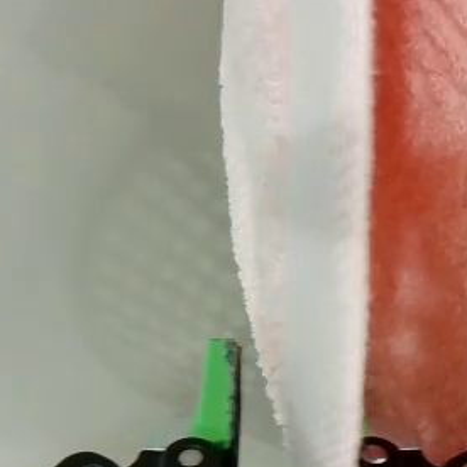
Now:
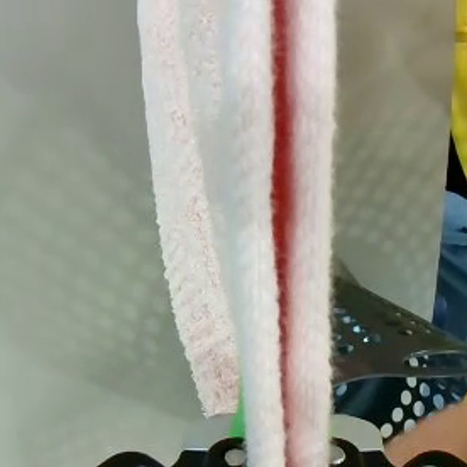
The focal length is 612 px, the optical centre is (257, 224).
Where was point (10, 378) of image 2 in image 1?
[103, 405]
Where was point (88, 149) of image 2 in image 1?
[189, 174]
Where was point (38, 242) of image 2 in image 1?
[136, 268]
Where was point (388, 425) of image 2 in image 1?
out of view
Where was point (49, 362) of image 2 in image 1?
[144, 390]
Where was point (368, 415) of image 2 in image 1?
hidden
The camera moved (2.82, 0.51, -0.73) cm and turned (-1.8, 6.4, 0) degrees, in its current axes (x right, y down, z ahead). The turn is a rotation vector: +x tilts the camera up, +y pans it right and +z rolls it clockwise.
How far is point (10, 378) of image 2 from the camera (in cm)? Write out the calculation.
Match in image 1: (103, 405)
Lens distortion: too large to triangulate
Depth by eye ~ 49.6 cm
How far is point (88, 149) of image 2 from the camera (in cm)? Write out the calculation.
Match in image 1: (189, 174)
Lens distortion: too large to triangulate
Depth by eye ~ 46.4 cm
